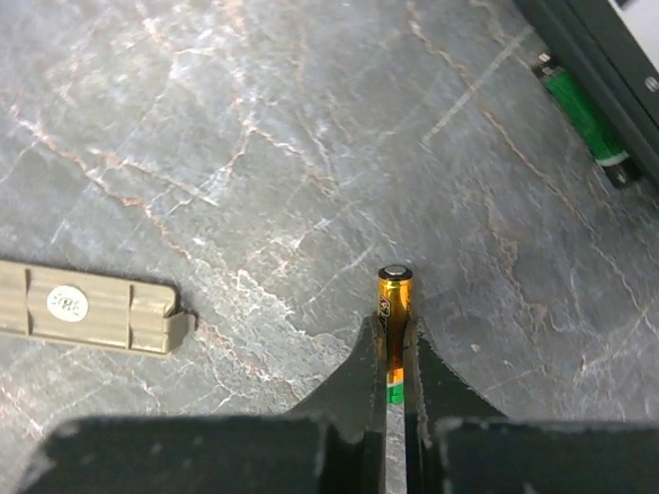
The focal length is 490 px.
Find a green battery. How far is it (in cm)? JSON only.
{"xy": [603, 141], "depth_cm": 12.7}
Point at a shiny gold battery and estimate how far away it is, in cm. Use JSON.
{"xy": [393, 310], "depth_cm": 14.0}
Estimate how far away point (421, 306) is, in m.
0.151
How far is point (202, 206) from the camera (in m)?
0.137
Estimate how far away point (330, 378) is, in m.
0.096
